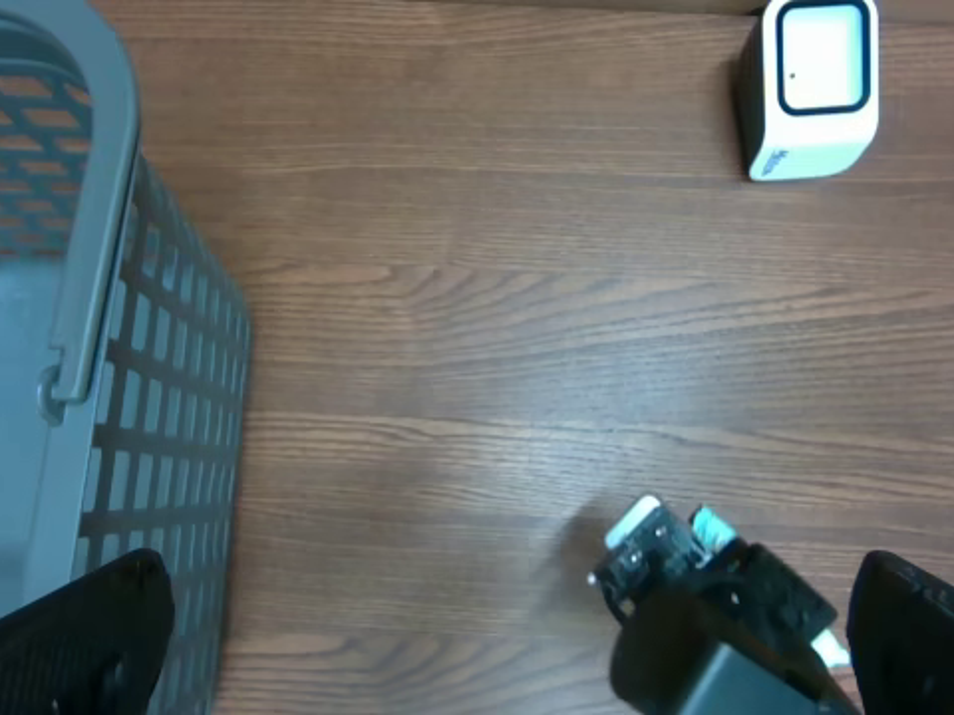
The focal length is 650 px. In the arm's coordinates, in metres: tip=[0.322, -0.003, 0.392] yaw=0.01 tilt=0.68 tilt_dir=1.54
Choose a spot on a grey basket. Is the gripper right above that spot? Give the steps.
Grey basket: at (56, 318)
Going straight down, the gripper lands at: (479, 522)
Offset right in the image ≈ -0.149 m
Offset up in the image ≈ 0.073 m
Image right, in the arm's axes = (cos(yaw), sin(yaw)) = (cos(0.01), sin(0.01)) = (1.000, 0.010)
Image up, in the arm's axes = (-sin(yaw), cos(yaw)) = (-0.010, 1.000)
Move = offset right × image right + offset up × image up = -0.149 × (1.000, 0.010) + 0.073 × (-0.010, 1.000) = (-0.150, 0.072) m
Target = tip + move = (0.322, -0.003) + (-0.150, 0.072) = (0.172, 0.069) m
Distance to move = √((-0.150)² + 0.072²) = 0.166 m
Lined up (within 0.02 m)? 0.166 ≥ 0.02, so no
